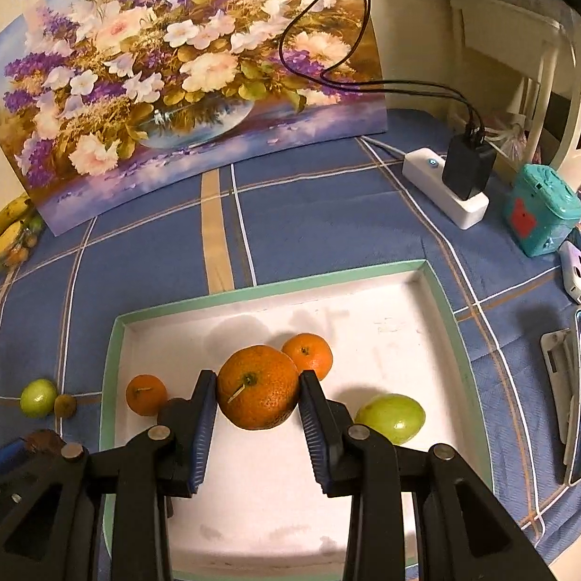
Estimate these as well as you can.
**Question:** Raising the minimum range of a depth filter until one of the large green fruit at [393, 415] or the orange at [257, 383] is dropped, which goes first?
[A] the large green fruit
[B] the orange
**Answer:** B

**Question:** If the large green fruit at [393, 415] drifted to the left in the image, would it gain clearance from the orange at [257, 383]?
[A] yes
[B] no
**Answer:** B

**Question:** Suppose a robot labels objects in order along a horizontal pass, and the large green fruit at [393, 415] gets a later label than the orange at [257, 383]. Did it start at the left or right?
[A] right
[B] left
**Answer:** B

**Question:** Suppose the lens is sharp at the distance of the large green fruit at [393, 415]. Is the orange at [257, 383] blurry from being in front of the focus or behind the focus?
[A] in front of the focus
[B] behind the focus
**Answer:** A

